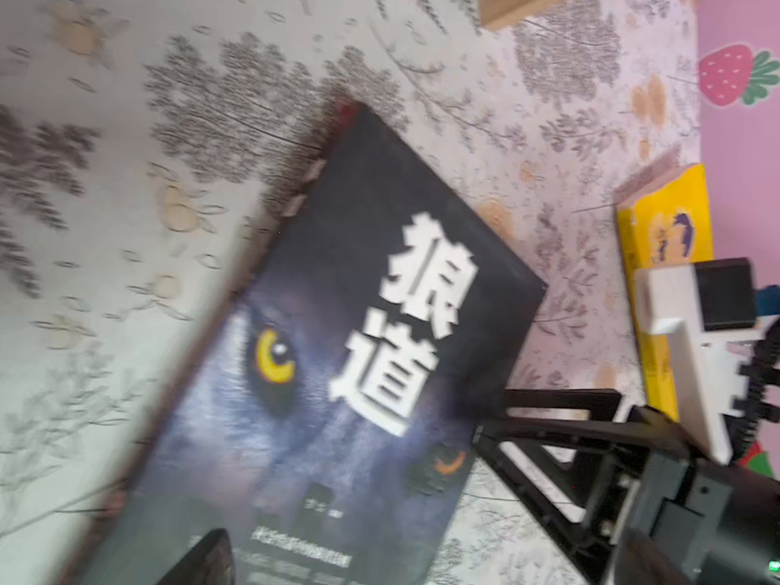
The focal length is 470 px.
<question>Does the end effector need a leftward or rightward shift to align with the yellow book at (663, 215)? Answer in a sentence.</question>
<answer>For alignment with the yellow book at (663, 215), the direction of travel is right.</answer>
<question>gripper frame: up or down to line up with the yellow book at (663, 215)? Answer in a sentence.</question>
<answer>For pointing at the yellow book at (663, 215), the required vertical shift in the gripper's frame is down.</answer>
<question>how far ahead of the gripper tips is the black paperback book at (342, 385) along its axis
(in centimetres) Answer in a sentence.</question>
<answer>Projected onto the approach axis, the distance from the fingertips to the black paperback book at (342, 385) comes to 10.8 cm.</answer>
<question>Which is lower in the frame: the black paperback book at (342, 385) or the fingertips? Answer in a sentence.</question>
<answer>The fingertips are lower in the frame.</answer>
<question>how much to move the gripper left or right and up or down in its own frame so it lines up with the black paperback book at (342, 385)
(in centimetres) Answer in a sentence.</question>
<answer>The alignment correction needed for the black paperback book at (342, 385) in the end effector's frame is 4.0 cm left and 4.8 cm down.</answer>
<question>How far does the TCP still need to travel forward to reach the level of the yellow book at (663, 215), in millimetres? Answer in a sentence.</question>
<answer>The approach-axis offset between the TCP and the yellow book at (663, 215) is 345 mm.</answer>
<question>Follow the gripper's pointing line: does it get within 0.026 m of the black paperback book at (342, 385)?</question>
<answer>No.</answer>
